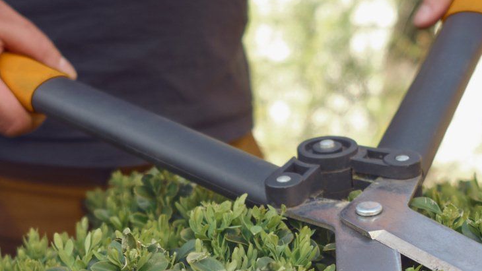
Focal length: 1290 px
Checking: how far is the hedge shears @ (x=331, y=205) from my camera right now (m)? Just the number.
0.748
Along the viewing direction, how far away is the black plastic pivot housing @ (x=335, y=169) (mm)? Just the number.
765
